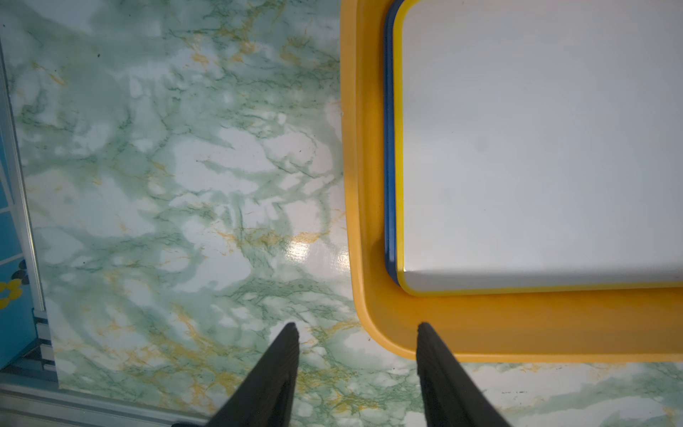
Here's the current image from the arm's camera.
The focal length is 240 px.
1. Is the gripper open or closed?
The gripper is open.
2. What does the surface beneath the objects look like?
Green and white marble pattern
3. What is the distance between the yellow-edged whiteboard at 535,148 and the blue-edged board at 389,148, measured point to point? Give it in centimetres. Just the number.
10.4
4. How far is the surface at 621,115 located from the surface at 195,395? Give it in centimetres. Just the number.
47.8
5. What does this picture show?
A robot gripper's two dark fingers are above a marble-patterned surface, beside an orange-yellow tray holding a white board with yellow and blue edges.
